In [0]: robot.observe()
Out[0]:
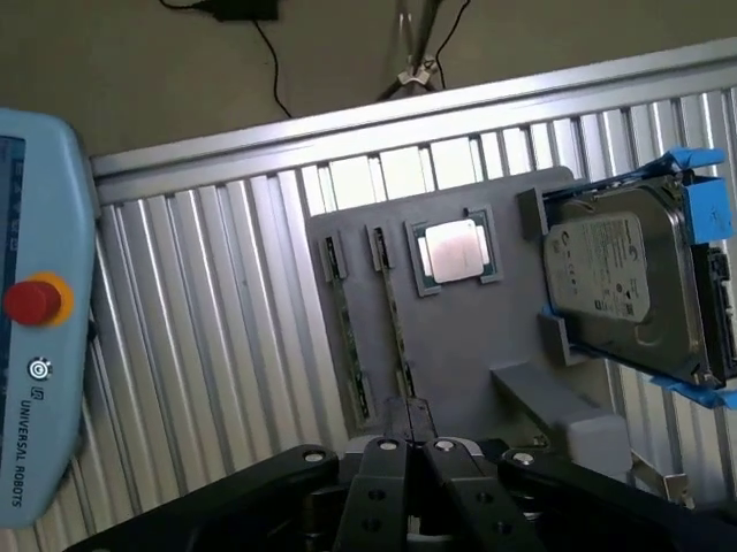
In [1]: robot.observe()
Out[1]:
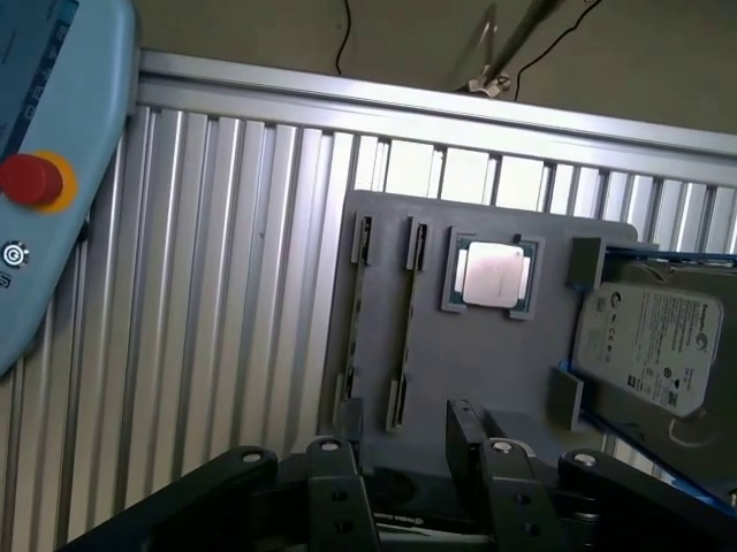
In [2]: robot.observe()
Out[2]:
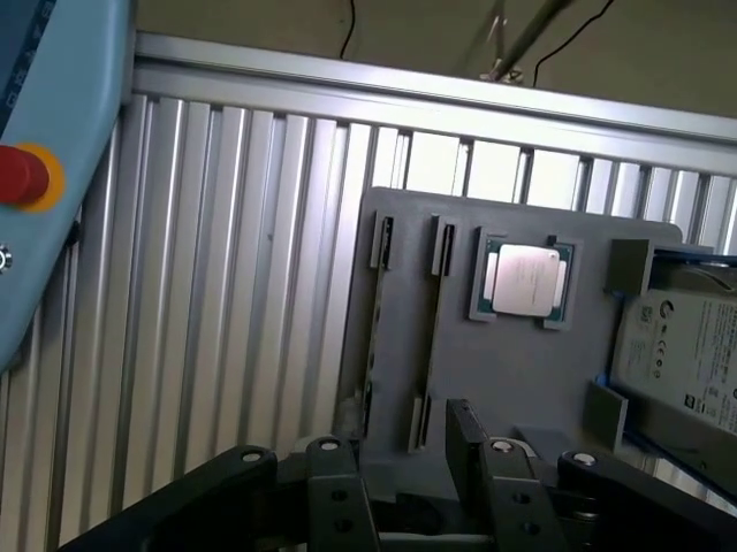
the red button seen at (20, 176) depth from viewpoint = 22cm
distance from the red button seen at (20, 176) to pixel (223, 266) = 11cm
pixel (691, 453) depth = 22cm
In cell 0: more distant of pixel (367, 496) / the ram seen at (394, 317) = the ram seen at (394, 317)
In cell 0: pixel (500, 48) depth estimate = 116cm
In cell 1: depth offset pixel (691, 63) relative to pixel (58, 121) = 88cm
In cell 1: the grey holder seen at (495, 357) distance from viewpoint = 32cm
